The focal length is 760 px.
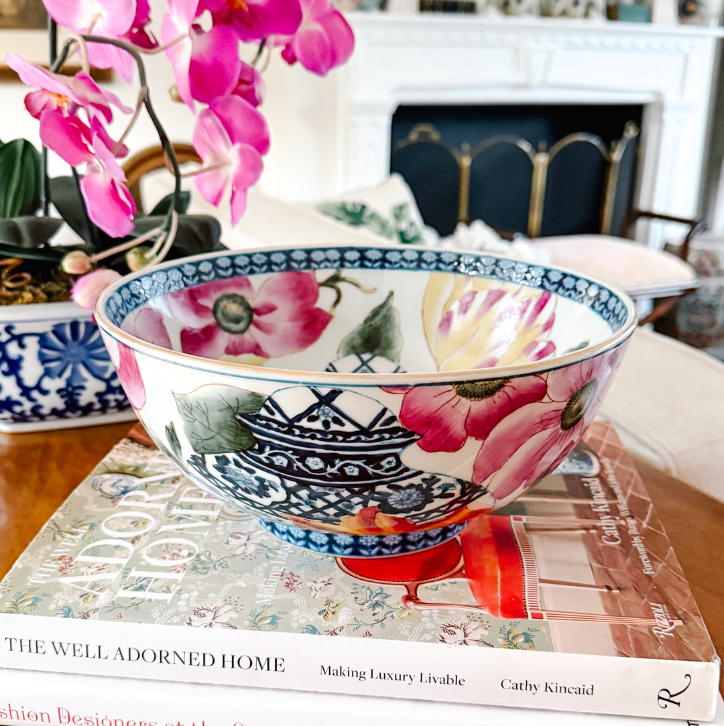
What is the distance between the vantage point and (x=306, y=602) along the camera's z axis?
1.01ft

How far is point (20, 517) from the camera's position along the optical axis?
40 centimetres

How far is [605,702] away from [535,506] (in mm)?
126

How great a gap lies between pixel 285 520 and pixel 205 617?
0.05m

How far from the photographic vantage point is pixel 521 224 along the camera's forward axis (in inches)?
123

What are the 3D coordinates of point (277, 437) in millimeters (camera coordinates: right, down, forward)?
(-30, 26, 266)

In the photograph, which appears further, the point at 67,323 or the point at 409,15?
the point at 409,15

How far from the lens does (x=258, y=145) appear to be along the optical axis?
0.41 meters

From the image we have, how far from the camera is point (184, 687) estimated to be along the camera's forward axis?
0.29 meters

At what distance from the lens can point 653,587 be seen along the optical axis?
12.6 inches

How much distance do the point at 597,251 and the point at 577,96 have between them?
95 centimetres

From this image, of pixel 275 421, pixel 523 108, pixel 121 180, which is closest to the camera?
pixel 275 421

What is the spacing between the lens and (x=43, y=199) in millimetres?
515

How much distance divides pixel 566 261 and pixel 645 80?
123cm

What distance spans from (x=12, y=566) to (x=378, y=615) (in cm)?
17

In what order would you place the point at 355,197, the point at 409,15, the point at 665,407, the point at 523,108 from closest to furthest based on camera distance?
the point at 665,407 < the point at 355,197 < the point at 409,15 < the point at 523,108

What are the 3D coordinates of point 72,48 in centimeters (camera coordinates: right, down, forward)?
(-17, -18, 44)

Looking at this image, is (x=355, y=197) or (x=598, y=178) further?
(x=598, y=178)

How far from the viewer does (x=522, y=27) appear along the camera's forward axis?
106 inches

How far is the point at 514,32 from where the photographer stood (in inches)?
106

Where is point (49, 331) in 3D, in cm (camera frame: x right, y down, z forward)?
(-19, -2, 47)

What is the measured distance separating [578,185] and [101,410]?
2.94 meters

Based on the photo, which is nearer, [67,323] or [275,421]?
[275,421]
